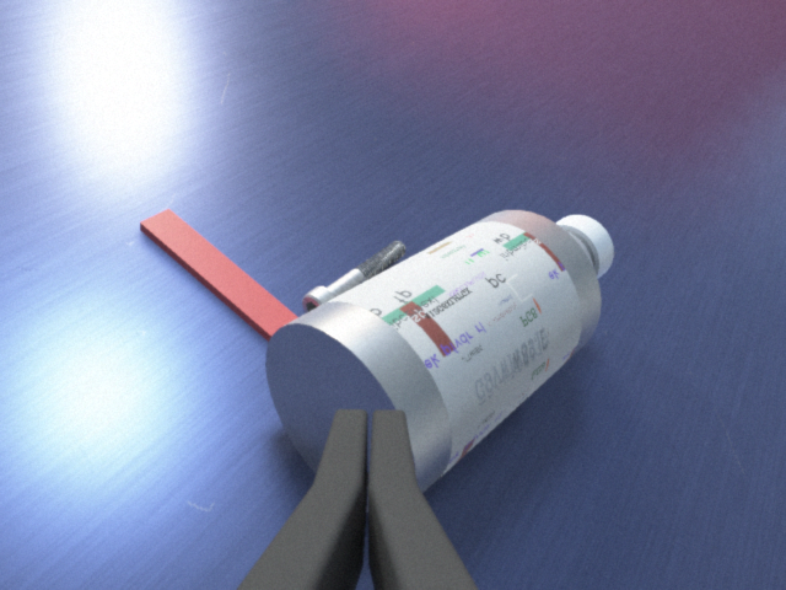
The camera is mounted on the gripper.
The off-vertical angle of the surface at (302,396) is 0°.
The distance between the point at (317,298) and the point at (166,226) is 0.069 m.
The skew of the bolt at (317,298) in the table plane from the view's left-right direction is 52°.
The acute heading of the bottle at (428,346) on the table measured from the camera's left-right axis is 45°.
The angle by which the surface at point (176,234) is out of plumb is 90°.
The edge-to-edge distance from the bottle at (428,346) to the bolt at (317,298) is 0.017 m.
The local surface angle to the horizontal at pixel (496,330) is 27°.
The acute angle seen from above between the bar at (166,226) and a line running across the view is 37°.
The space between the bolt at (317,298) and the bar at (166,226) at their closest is 0.006 m.
